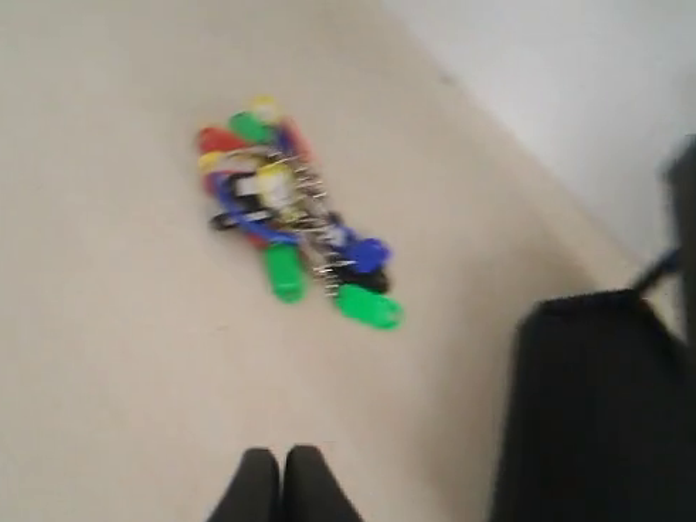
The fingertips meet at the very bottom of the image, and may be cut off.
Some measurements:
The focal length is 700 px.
<question>How far should I advance the hand so its fingertips are level with the rack at <615, 426>?
A: 45.4 cm B: 30.5 cm</question>
<answer>B</answer>
<question>The rack at <615, 426> sits on which side of the fingers, left or right?
A: left B: right</question>
<answer>B</answer>
